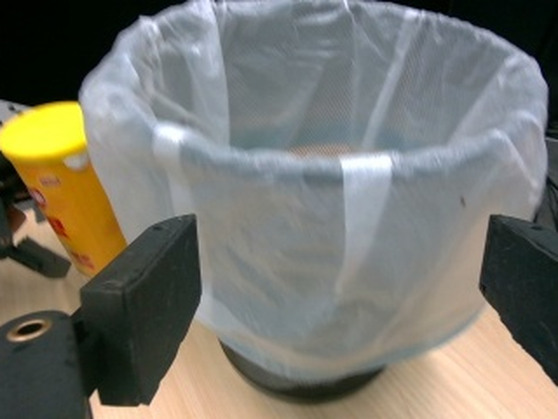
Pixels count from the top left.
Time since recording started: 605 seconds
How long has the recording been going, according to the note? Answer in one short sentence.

The recording has been going for 605 seconds.

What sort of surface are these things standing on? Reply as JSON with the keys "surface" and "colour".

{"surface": "wood-look tabletop or floor", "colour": "light tan"}

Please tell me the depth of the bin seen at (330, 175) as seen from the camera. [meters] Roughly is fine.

0.13 m

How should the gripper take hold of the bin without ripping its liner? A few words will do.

Grip gently from both sides

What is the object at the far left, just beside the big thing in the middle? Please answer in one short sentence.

It is a yellow canister with a yellow lid and some red markings.

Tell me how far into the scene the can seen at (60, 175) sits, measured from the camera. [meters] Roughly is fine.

0.28 m

